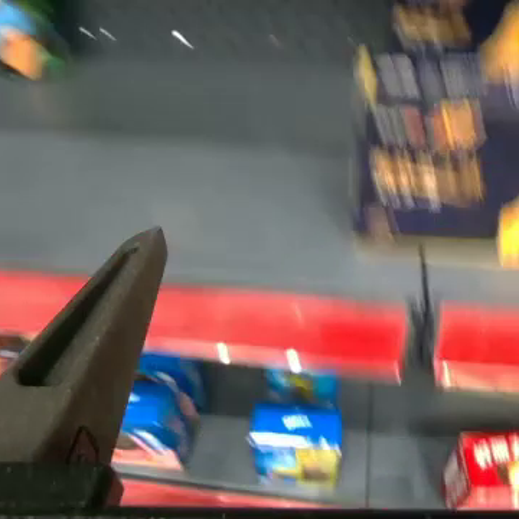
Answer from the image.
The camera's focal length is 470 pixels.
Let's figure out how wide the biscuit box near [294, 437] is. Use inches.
Approximately 3.9 in.
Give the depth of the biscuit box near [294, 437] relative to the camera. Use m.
Somewhere near 0.488 m.
